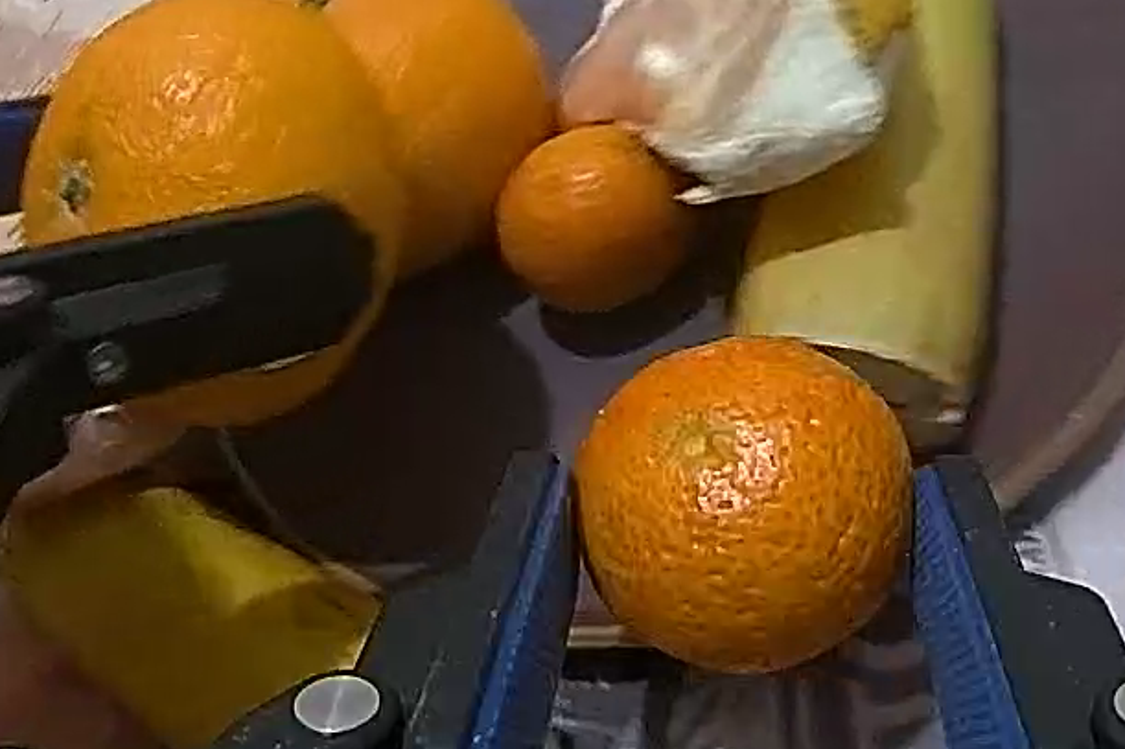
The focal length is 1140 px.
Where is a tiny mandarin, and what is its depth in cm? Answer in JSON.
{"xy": [591, 214], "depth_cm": 18.3}
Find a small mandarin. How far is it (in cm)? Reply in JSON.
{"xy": [744, 503], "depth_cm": 10.3}
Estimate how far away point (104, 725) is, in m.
0.16
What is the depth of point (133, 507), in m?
0.16
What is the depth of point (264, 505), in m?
0.17
